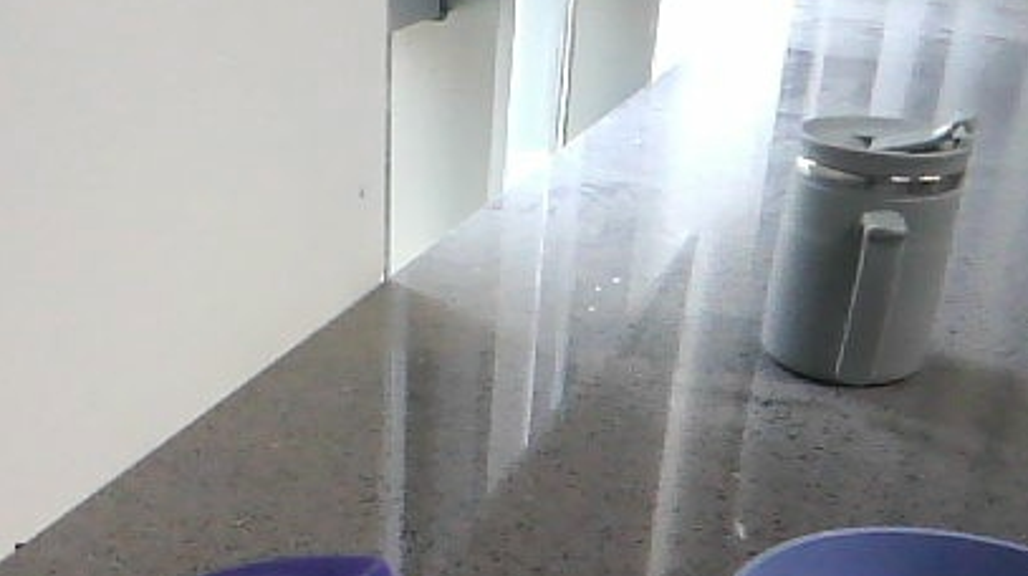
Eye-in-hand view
[INFO] approx. length of the grey jug: 5.4 in
[INFO] the grey jug depth estimate: 23.9 in
